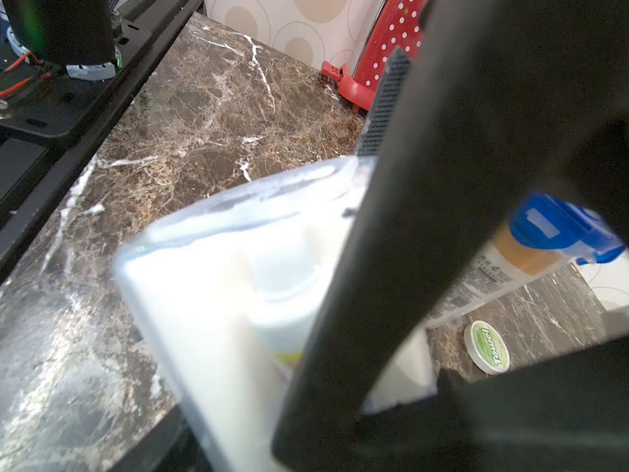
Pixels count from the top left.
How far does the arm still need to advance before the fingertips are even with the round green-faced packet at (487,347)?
12.1 centimeters
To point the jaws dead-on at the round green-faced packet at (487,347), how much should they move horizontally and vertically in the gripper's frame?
right 15.0 centimeters, down 11.7 centimeters
